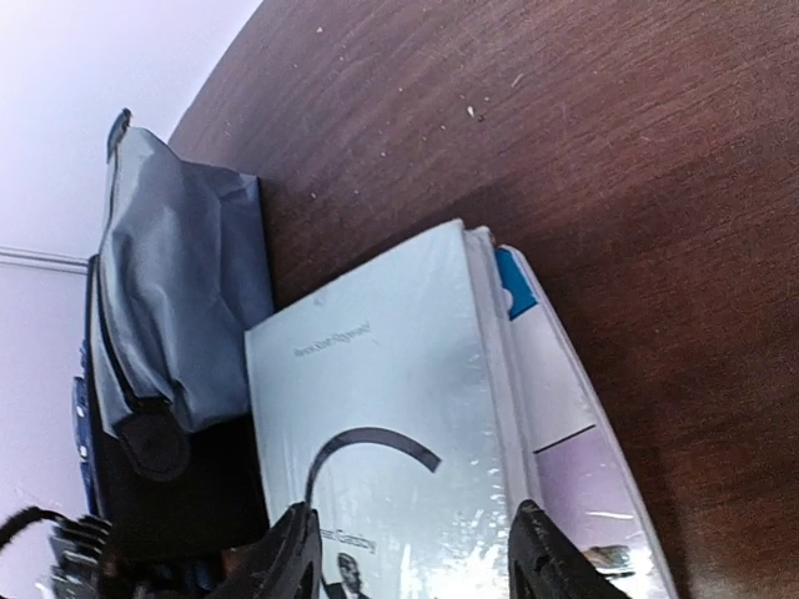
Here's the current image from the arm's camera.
Question: From the camera's view, would pushing the book located at (403,423) on its right side make it slide toward the grey pouch located at (181,286)?
Answer: Yes.

Question: Someone faces the lens and wants the book located at (403,423). Starting from the grey pouch located at (181,286), which way should they reach, their right or left?
Answer: Left.

